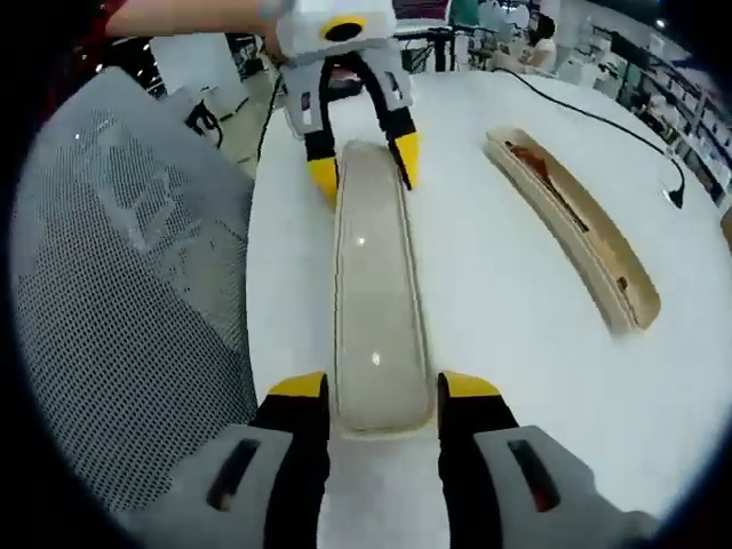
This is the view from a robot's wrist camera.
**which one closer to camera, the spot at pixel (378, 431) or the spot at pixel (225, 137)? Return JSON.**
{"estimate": "spot at pixel (378, 431)"}

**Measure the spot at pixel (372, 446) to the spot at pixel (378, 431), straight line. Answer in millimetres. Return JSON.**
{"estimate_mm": 11}

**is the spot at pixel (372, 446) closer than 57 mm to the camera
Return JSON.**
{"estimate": false}

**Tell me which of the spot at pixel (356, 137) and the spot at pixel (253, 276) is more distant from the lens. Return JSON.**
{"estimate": "spot at pixel (356, 137)"}

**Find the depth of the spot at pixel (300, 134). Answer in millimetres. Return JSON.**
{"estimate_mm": 157}

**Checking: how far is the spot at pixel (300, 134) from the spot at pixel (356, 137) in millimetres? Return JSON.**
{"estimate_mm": 133}

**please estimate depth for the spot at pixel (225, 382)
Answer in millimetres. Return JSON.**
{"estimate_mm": 145}

